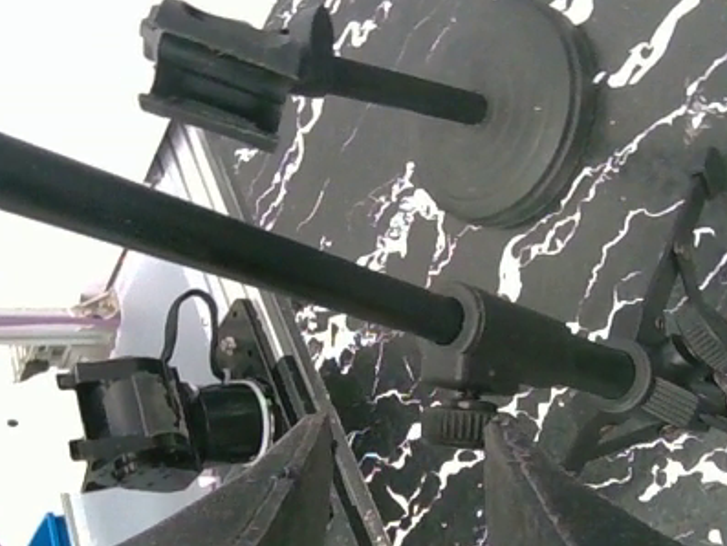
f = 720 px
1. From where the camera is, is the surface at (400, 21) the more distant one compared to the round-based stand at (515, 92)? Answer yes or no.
Yes
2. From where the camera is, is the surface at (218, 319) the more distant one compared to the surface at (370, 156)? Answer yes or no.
Yes
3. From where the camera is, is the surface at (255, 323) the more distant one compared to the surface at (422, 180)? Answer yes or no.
Yes
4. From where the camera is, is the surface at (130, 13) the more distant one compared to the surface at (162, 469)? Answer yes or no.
Yes
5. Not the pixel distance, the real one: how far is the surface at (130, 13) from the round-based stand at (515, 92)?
Approx. 380 mm
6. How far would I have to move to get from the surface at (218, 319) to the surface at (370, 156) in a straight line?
Approx. 233 mm
